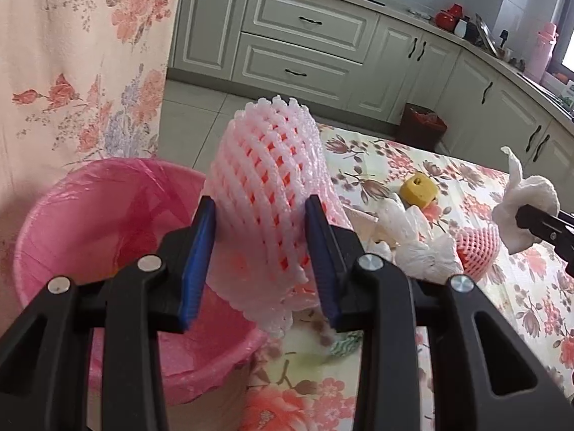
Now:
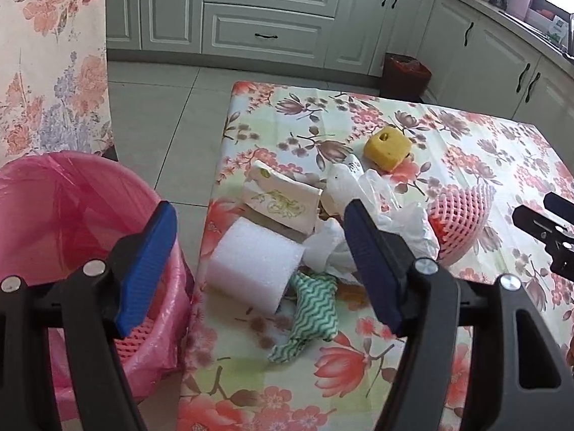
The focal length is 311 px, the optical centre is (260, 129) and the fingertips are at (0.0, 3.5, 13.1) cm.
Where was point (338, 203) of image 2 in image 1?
[389, 231]
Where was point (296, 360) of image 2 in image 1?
[349, 355]
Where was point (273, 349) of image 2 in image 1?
[334, 344]
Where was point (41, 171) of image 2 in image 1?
[130, 174]
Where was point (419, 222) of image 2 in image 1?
[450, 249]
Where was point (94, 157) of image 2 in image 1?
[184, 167]
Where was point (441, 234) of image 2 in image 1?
[464, 262]
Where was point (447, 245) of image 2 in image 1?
[467, 271]
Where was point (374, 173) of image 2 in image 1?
[417, 210]
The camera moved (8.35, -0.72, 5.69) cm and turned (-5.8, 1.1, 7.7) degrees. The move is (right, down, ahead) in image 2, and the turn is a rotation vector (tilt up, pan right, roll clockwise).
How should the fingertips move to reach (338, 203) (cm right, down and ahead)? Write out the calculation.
In image 1: (389, 231)
Lens distortion: too large to triangulate
Estimated depth ≈ 29.8 cm
Right of the camera ≈ 7.8 cm
Down from the camera ≈ 7.4 cm
Offset = (right, down, depth) − fingertips = (7.8, 7.4, 29.8) − (0.0, 3.5, 13.1) = (7.8, 3.9, 16.7) cm
Between the fingers? no
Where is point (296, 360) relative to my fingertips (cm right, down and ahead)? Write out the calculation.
In image 1: (349, 355)
Lens distortion: too large to triangulate
Estimated depth ≈ 21.4 cm
Right of the camera ≈ 3.2 cm
Down from the camera ≈ 20.0 cm
Offset = (right, down, depth) − fingertips = (3.2, 20.0, 21.4) − (0.0, 3.5, 13.1) = (3.2, 16.5, 8.3) cm
Between the fingers? no
